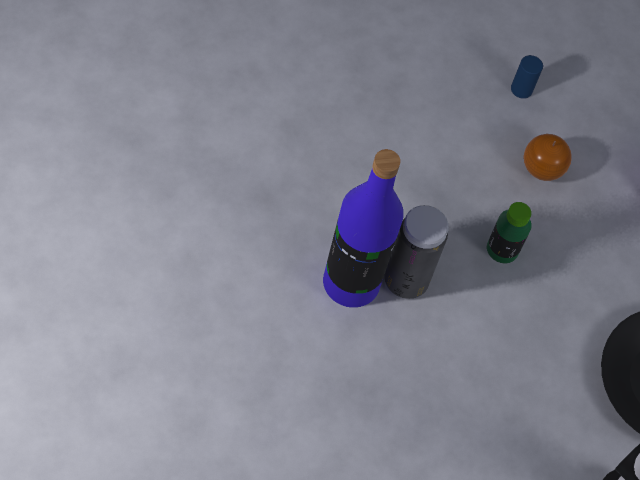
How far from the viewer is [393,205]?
5.790ft

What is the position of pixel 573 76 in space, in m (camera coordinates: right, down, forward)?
(0.368, -0.237, 2.168)

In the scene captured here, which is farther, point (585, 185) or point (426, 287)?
point (585, 185)

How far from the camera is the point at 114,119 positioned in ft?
6.691

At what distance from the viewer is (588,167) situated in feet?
6.867

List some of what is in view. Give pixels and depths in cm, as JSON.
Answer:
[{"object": "jar", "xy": [416, 251], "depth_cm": 184.3}]

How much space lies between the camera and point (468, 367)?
1920mm

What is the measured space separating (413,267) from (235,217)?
0.863 feet

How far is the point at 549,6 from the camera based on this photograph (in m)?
2.226

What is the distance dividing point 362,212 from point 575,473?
0.434m

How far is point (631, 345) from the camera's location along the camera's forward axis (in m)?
1.953

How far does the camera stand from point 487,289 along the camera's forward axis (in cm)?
197.9

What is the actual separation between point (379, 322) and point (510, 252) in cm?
20.1

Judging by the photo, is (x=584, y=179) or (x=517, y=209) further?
(x=584, y=179)

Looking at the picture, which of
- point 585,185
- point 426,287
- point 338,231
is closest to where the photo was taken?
point 338,231

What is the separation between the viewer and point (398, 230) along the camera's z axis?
180.3 centimetres

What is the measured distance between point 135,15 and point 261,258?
42.6 centimetres

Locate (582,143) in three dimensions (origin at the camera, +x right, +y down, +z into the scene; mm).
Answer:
(371, -137, 2112)
